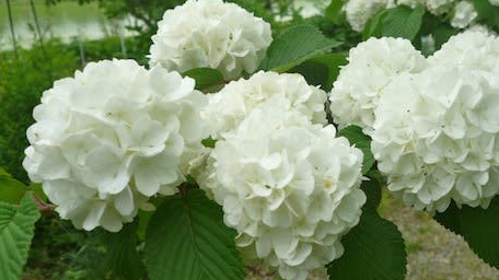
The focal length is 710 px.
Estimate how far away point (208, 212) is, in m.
0.332
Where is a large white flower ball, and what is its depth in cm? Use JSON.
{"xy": [113, 140], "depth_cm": 30.8}
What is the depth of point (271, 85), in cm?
38.8
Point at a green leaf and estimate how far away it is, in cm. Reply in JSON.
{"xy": [195, 260], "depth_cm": 31.9}
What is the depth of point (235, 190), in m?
0.322
